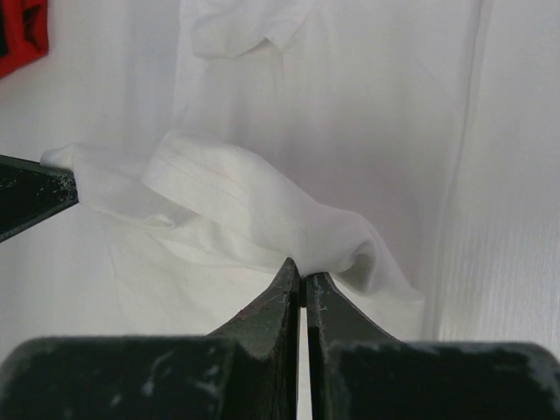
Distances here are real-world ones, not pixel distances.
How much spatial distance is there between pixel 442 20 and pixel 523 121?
0.074 meters

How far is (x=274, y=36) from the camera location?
26.5cm

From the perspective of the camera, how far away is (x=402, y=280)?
20.9cm

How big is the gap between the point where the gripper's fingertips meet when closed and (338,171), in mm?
104

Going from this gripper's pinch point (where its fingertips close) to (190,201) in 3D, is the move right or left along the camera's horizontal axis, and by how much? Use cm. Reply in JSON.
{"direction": "left", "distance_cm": 5.0}

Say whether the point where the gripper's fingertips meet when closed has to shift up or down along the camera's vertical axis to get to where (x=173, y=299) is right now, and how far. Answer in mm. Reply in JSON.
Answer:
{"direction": "down", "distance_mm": 49}

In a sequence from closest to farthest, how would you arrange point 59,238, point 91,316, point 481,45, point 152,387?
point 152,387 → point 481,45 → point 91,316 → point 59,238

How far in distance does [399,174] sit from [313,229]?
0.342 ft

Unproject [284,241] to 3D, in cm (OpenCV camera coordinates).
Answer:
(0.2, 1.2, 14.1)

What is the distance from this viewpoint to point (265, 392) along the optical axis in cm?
5.2

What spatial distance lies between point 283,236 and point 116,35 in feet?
1.015

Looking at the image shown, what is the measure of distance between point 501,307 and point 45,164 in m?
0.263

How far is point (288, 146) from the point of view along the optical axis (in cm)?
25.8

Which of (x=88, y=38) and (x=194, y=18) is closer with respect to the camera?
(x=194, y=18)

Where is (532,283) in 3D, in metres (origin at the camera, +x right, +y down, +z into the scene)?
(0.129, 0.038, 0.180)

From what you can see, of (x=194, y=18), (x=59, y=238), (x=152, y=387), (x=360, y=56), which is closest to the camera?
(x=152, y=387)

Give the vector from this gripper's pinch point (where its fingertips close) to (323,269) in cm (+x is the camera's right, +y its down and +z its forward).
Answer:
(0.5, 0.0, -1.6)

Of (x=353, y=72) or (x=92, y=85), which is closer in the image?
(x=353, y=72)

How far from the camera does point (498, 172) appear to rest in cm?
19.0

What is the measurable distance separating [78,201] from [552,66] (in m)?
0.267

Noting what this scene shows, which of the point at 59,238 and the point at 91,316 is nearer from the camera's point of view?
the point at 91,316

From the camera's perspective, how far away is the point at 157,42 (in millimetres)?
328

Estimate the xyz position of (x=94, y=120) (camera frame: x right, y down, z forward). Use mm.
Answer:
(-172, -84, 369)

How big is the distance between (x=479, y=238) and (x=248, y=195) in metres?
0.127

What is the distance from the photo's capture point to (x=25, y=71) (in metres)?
0.434

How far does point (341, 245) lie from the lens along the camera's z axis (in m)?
0.134

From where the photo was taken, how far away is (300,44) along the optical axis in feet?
0.835
